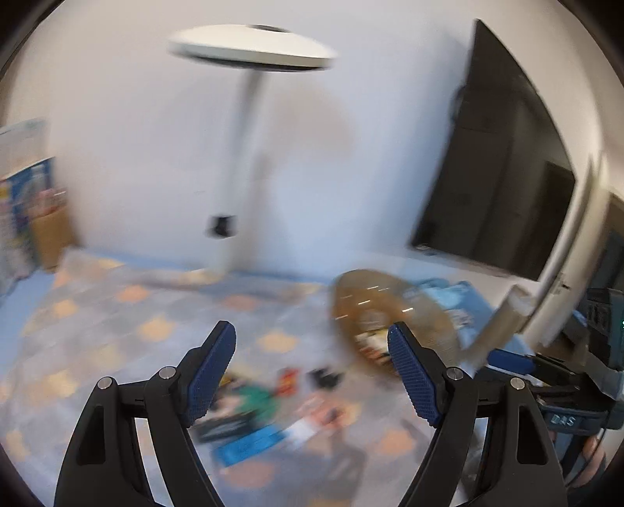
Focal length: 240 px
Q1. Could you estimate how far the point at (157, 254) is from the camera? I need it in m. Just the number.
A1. 0.419

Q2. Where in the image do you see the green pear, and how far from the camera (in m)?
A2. Not in view.

